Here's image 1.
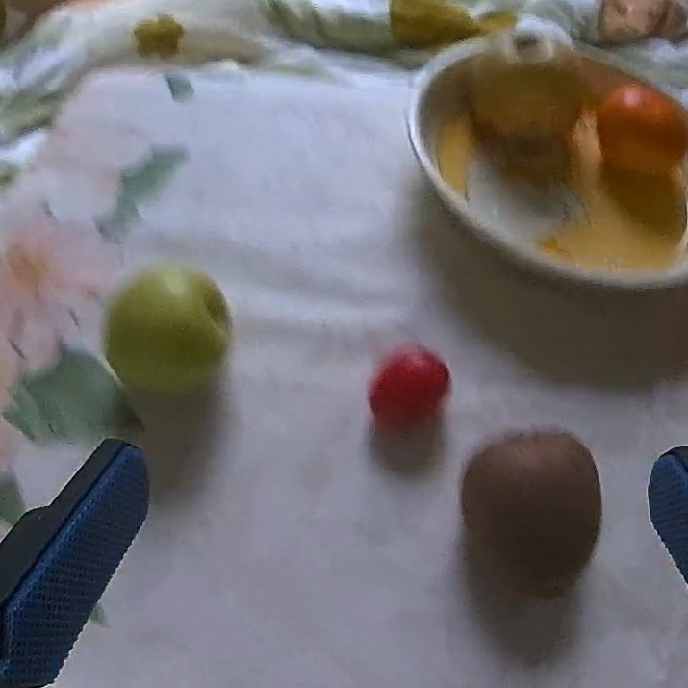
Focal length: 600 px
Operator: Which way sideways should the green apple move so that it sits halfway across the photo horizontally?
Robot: right
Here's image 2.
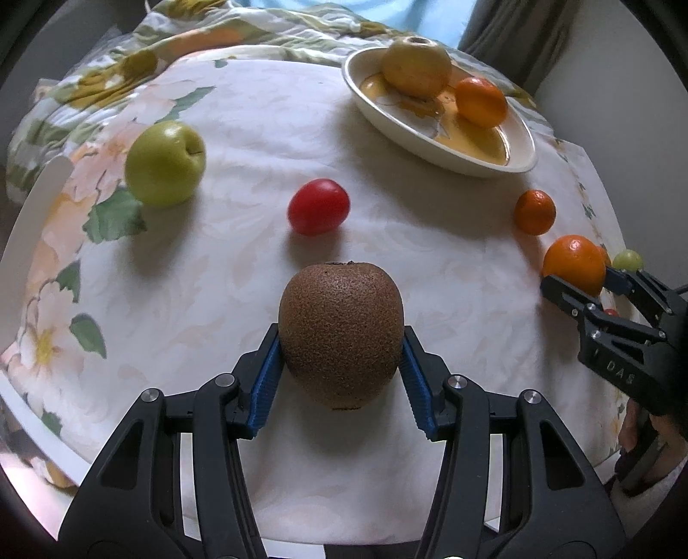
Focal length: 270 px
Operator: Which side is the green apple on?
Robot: left
